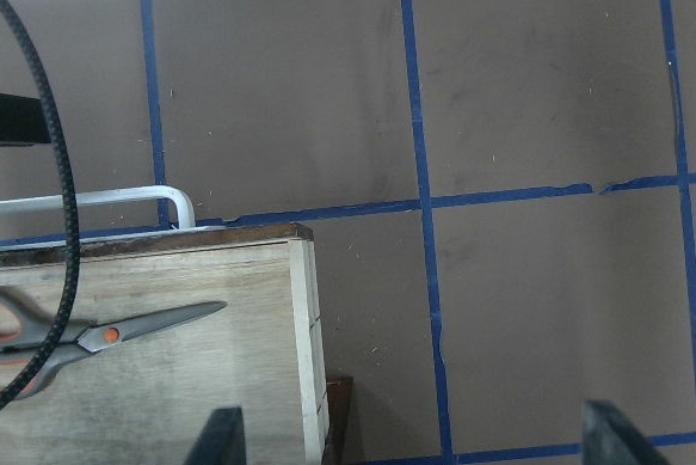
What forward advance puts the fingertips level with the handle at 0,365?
22.5 cm
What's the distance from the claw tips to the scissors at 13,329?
35.2 cm
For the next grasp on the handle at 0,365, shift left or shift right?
Left
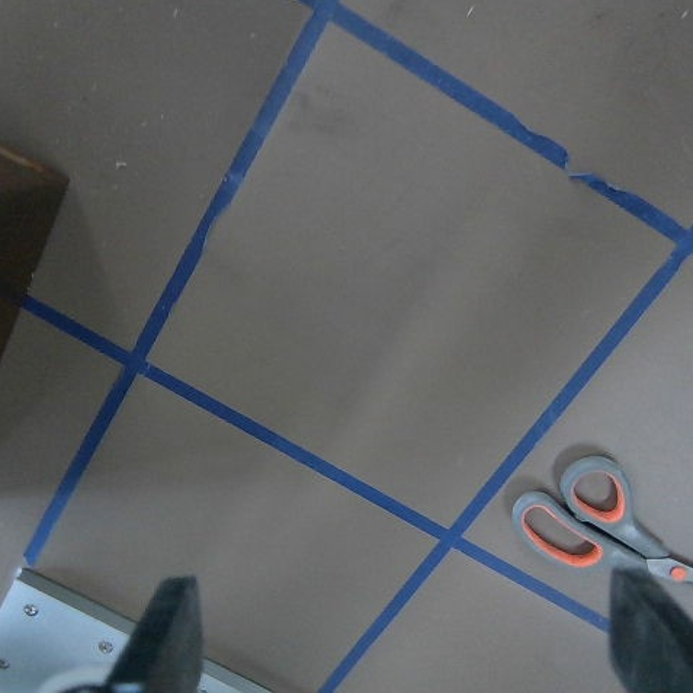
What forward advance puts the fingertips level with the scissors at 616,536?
27.4 cm
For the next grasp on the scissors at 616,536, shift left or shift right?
Right
